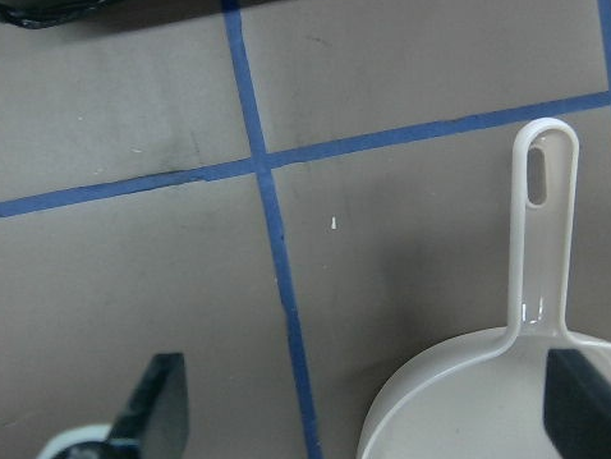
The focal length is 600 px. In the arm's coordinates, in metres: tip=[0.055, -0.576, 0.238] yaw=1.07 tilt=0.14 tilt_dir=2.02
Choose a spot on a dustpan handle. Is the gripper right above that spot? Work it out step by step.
Dustpan handle: at (546, 146)
Spot straight below the gripper: (319, 238)
Gap right in the image: about 0.152 m
Gap up in the image: about 0.058 m
Image right, in the arm's axes = (cos(yaw), sin(yaw)) = (cos(1.07), sin(1.07)) = (0.480, 0.877)
Image up, in the arm's axes = (-sin(yaw), cos(yaw)) = (-0.877, 0.480)
Move = gap right * image right + gap up * image up = 0.152 * (0.480, 0.877) + 0.058 * (-0.877, 0.480) = (0.022, 0.161) m
Goal = tip + move = (0.055, -0.576) + (0.022, 0.161) = (0.077, -0.415) m
Length of the move = sqrt(0.022^2 + 0.161^2) = 0.162 m
Lined up (within 0.02 m)? 0.162 >= 0.02, so no
